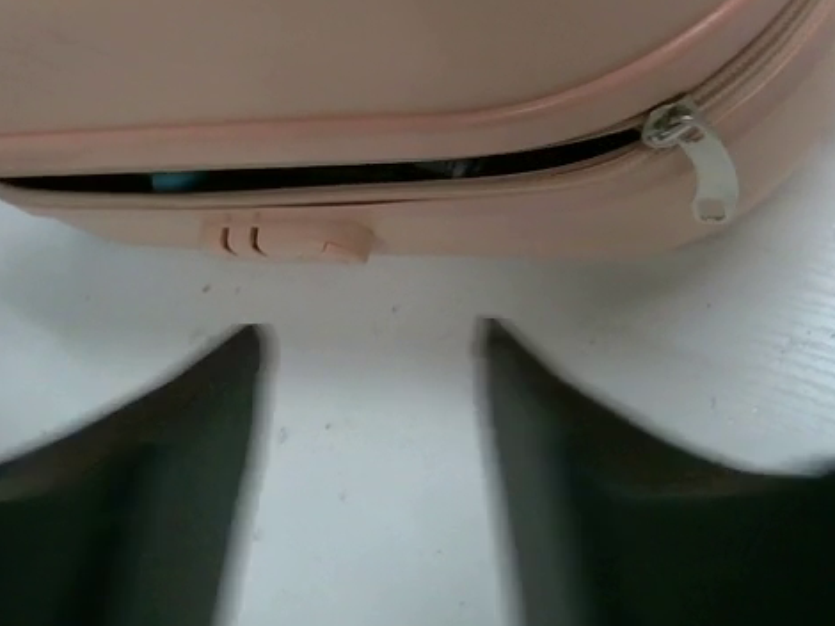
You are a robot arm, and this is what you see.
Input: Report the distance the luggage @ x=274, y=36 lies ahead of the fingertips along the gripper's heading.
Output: 6 centimetres
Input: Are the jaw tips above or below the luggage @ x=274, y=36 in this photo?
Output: below
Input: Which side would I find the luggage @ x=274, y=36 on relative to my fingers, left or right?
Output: left
